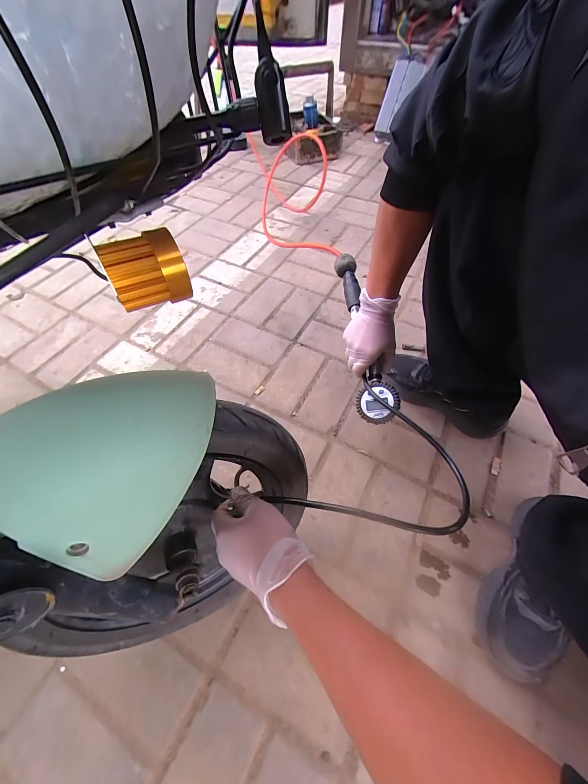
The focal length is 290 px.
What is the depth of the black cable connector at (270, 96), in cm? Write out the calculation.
Edge pixels: (266, 57), (277, 145)
True size ≈ 4.8 cm
Size in the image = √((277 - 266)² + (145 - 57)²) = 89 px
Distance = focal length · true size / size in the image = 290 · 4.8 / 89 = 15.6 cm
